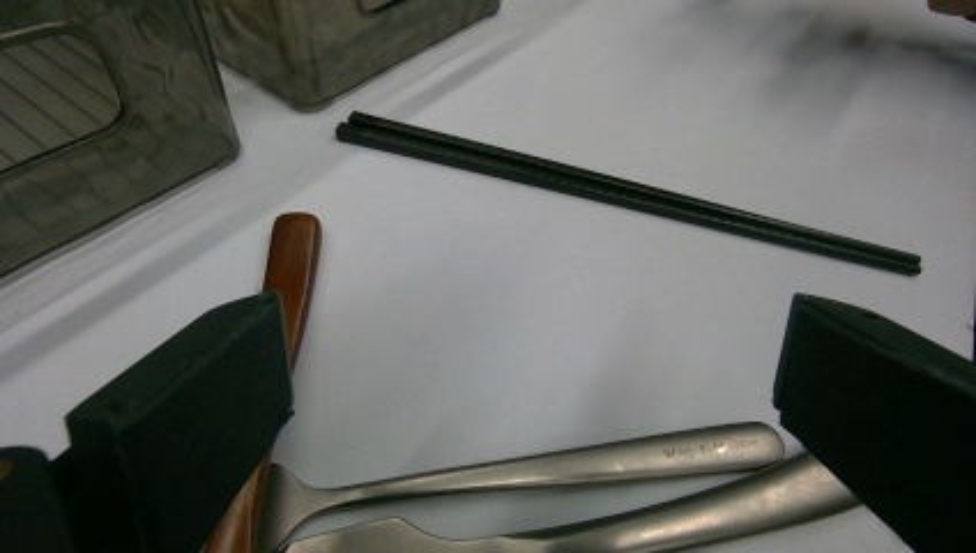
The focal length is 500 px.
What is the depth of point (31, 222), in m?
0.15
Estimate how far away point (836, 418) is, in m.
0.07
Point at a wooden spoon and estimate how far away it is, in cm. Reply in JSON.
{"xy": [291, 259], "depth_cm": 16.5}
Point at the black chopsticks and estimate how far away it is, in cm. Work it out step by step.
Location: (627, 190)
Edges: (342, 124), (918, 269)
Size in pixels = √((918 - 342)² + (269 - 124)²) = 594 px
Real size ≈ 24.4 cm
Distance from the camera = focal length × real size / size in pixels = 500 × 24.4 / 594 = 20.5 cm
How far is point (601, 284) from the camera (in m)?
0.18
